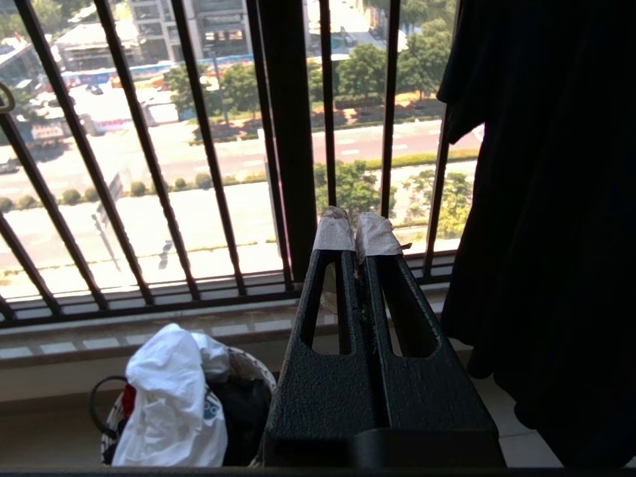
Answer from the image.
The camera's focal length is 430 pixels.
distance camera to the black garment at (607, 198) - 39.8 centimetres
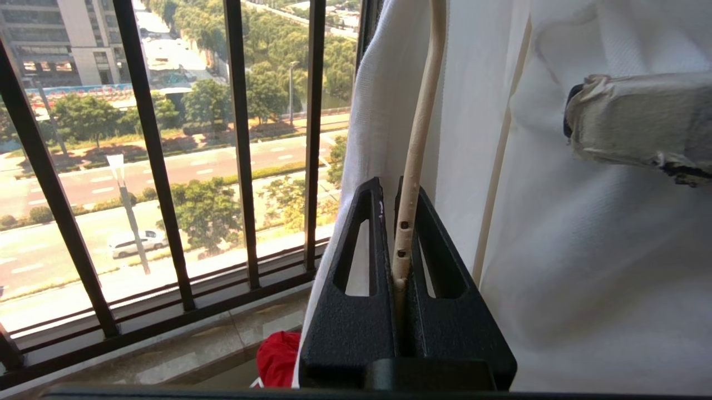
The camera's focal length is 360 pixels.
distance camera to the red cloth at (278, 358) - 57.7 centimetres
